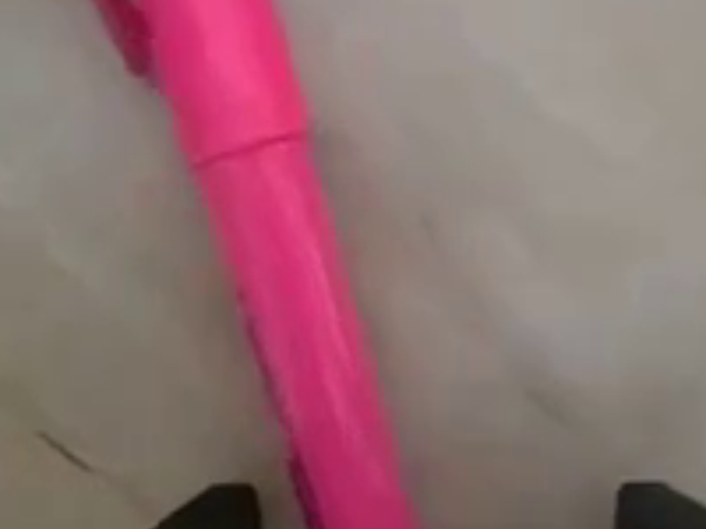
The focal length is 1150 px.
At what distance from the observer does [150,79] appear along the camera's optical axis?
0.336ft

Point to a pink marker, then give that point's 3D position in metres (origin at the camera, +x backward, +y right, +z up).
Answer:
[238,156], at (-0.095, -0.009, 0.009)

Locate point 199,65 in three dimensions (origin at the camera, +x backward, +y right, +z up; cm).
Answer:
(-9.3, -1.2, 1.6)

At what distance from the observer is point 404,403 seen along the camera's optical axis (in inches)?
4.14

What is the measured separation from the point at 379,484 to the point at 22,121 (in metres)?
0.045

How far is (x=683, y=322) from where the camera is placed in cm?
10.8

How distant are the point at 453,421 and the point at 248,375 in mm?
19

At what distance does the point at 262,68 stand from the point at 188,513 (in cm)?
3.8

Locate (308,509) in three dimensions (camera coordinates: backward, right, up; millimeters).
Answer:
(-100, -4, -22)

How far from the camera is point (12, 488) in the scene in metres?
0.102

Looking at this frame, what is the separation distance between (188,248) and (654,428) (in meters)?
0.047

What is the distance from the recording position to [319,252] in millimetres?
97

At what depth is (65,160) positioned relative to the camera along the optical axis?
0.334ft

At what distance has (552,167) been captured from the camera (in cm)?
10.6

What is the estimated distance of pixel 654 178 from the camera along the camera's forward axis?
0.107m
